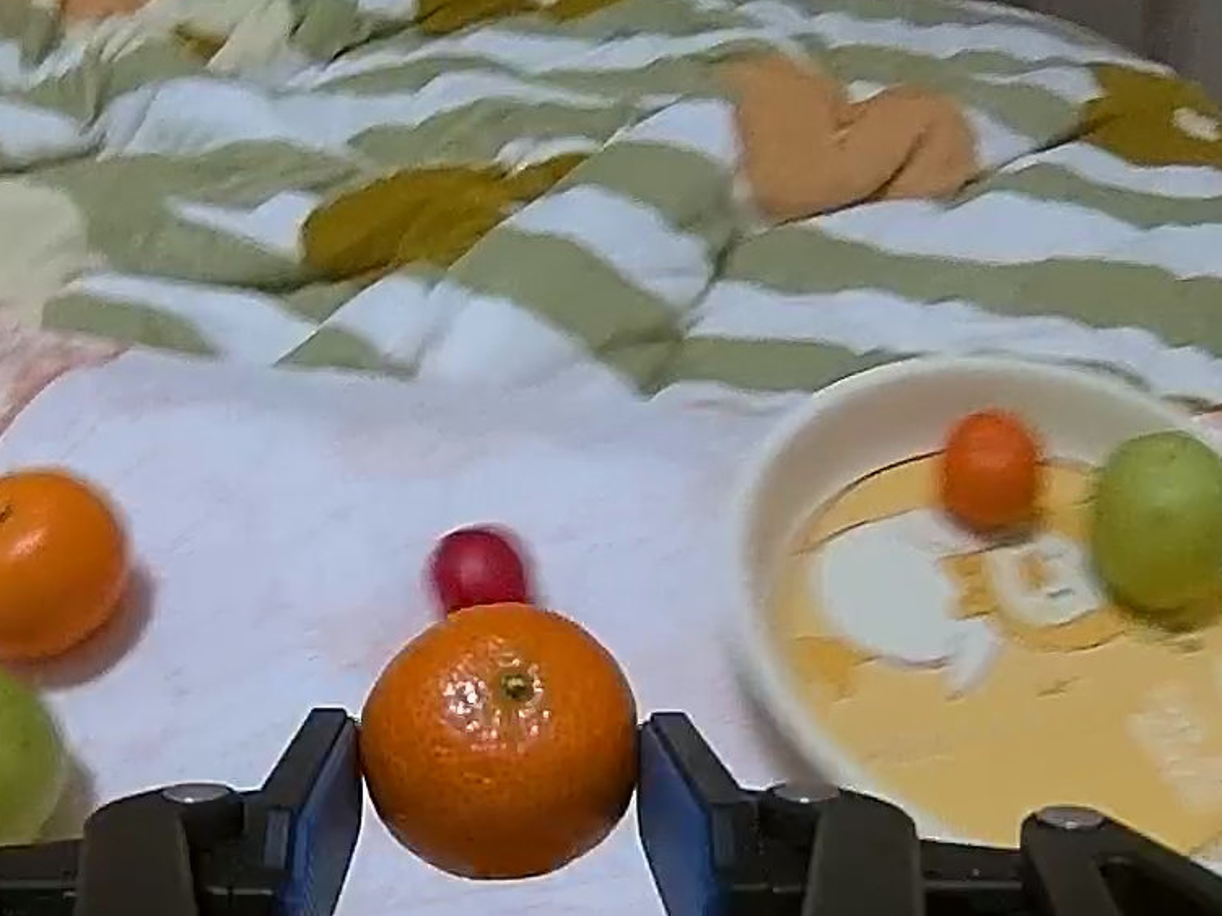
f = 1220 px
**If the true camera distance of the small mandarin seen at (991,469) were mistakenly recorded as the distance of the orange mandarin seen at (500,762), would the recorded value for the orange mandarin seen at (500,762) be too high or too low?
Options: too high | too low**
too high

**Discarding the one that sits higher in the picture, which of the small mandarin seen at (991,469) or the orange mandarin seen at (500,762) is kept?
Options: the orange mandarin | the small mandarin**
the orange mandarin

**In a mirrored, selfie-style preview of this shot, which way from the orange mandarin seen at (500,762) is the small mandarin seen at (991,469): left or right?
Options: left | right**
left

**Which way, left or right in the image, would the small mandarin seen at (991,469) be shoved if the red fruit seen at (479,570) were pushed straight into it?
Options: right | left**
right

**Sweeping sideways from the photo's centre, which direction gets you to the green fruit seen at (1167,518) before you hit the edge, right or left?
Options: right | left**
right

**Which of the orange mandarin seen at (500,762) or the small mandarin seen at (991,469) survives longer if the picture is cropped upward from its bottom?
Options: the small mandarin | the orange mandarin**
the small mandarin

